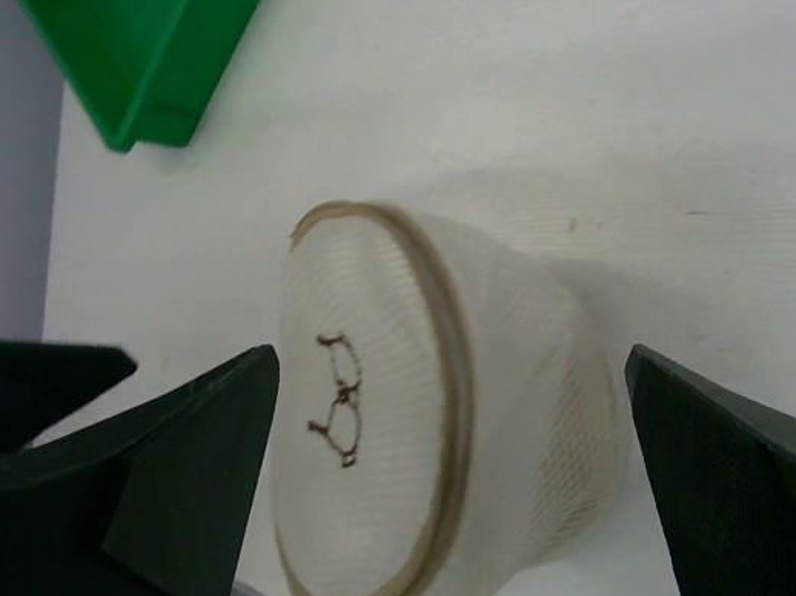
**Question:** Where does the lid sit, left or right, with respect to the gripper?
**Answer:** left

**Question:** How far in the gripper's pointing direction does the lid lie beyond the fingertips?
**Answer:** 0.8 centimeters

